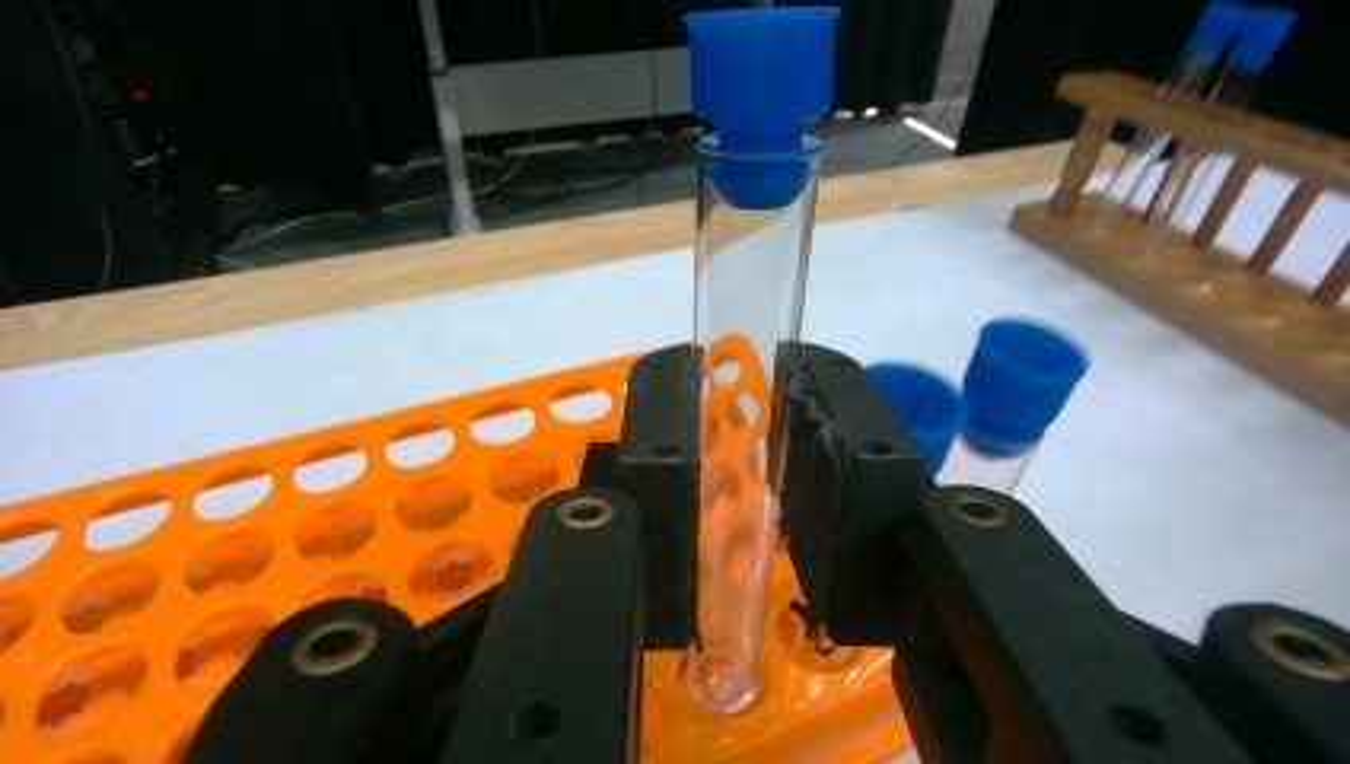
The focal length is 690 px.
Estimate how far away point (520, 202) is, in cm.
182.3
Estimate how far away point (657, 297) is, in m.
0.33
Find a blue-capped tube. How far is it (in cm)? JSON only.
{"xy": [762, 49], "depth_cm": 6.1}
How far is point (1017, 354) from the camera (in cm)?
10.9
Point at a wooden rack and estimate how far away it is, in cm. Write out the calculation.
Pixel: (1271, 323)
Endpoints: (1178, 327), (1251, 117)
Span in the image = √((1251 − 1178)² + (327 − 117)²) = 222 px
Physical span ≈ 9.3 cm
Distance = focal length × physical span ÷ span in the image = 690 × 9.3 ÷ 222 = 28.9 cm
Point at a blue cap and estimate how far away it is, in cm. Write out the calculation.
Pixel: (1030, 364)
Endpoints: (993, 454), (1043, 327)
Span in the image = √((1043 − 993)² + (454 − 327)²) = 136 px
Physical span ≈ 2.2 cm
Distance = focal length × physical span ÷ span in the image = 690 × 2.2 ÷ 136 = 11.2 cm
